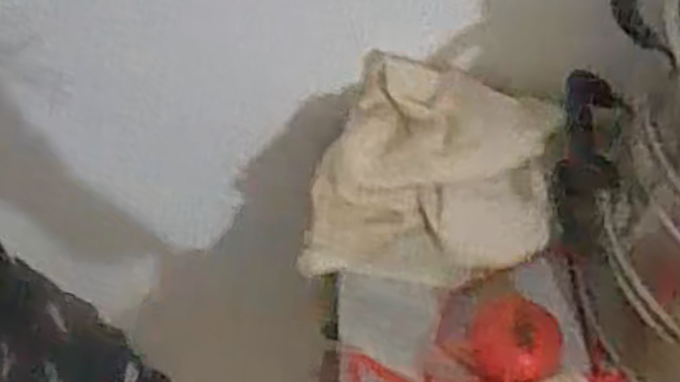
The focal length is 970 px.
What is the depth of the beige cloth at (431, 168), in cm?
86.1
